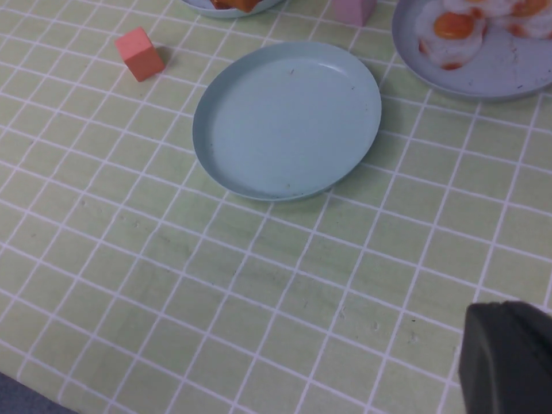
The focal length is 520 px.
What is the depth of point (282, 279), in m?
0.453
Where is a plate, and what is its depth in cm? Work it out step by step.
Location: (284, 125)
Edges: (193, 121), (379, 121)
Apparent size = 379 − 193 = 186 px
True size ≈ 18.7 cm
Distance = focal length × true size / apparent size = 520 × 18.7 / 186 = 52.3 cm
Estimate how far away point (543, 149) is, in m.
0.451
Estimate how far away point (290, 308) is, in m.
0.440
